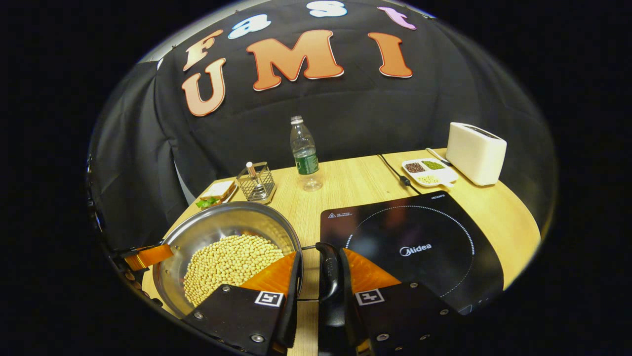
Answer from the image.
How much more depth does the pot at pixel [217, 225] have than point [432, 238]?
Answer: About 3.4 inches
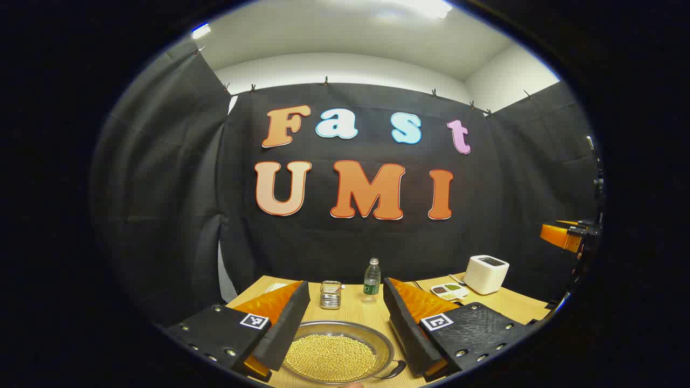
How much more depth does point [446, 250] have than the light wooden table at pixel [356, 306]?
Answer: About 11.6 inches
